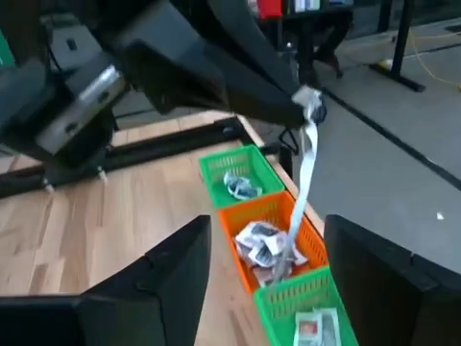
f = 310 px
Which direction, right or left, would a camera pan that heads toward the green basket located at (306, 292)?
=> right
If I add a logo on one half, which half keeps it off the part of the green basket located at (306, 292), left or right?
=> left
